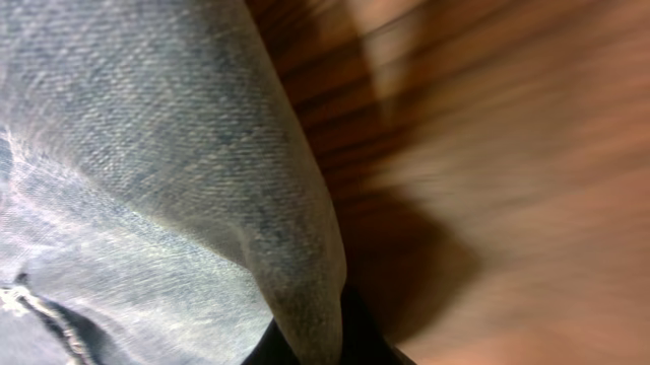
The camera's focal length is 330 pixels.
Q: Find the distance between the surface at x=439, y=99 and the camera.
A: 0.088m
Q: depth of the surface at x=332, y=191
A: 0.110m
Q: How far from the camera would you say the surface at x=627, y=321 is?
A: 0.109m
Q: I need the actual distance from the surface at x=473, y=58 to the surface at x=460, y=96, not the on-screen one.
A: 0.010m
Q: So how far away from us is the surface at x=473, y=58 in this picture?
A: 0.081m
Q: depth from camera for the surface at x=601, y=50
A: 0.074m
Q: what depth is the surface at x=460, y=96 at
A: 0.086m
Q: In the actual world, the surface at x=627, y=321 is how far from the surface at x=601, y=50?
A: 0.093m
